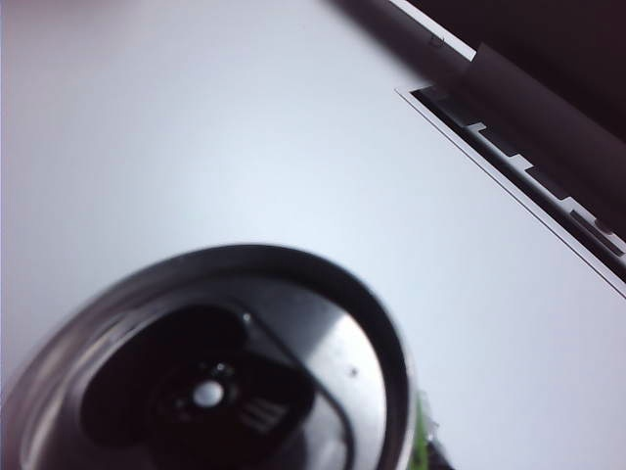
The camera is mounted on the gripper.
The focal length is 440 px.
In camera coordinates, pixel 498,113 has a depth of 54 cm.
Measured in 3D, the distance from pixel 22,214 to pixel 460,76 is 52 cm.
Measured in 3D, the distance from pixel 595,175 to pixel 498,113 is 13 cm.
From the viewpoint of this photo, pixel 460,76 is 59 cm away.
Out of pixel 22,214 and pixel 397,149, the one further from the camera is pixel 397,149.
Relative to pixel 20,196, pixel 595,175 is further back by 13 cm.
